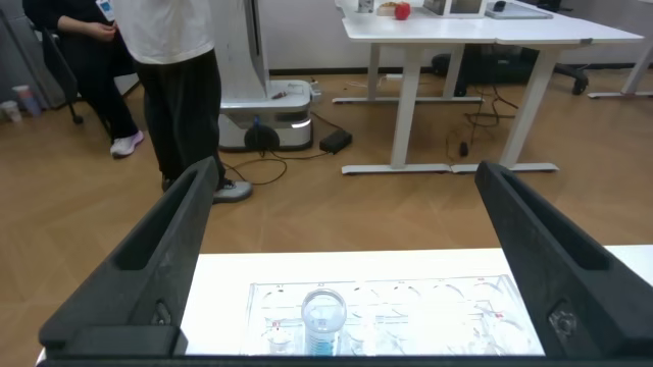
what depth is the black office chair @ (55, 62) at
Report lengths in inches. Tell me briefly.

66.4 in from the camera.

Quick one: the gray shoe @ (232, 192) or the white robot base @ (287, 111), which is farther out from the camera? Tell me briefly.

The farther one is the white robot base.

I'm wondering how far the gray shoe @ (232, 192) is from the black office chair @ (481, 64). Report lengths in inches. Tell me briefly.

Approximately 92.9 in.

